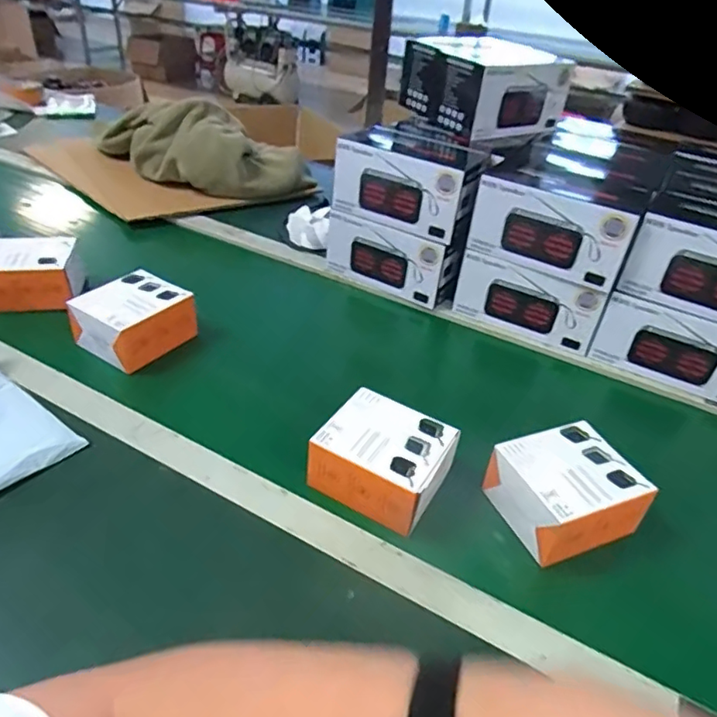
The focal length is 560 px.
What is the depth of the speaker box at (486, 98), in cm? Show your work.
Opposite edges: (401, 68), (564, 108)
Real size ≈ 26.4 cm
Size in pixels = sqrt((564 - 401)^2 + (108 - 68)^2) = 168 px
Depth = focal length * real size / size in pixels = 560 * 26.4 / 168 = 88.0 cm
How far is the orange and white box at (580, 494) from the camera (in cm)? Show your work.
Opposite edges: (525, 435), (609, 543)
Real size ≈ 12.9 cm
Size in pixels = sqrt((609 - 525)^2 + (543 - 435)^2) = 137 px
Depth = focal length * real size / size in pixels = 560 * 12.9 / 137 = 52.7 cm
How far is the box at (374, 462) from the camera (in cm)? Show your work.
Opposite edges: (319, 428), (438, 490)
Real size ≈ 13.1 cm
Size in pixels = sqrt((438 - 319)^2 + (490 - 428)^2) = 134 px
Depth = focal length * real size / size in pixels = 560 * 13.1 / 134 = 54.7 cm
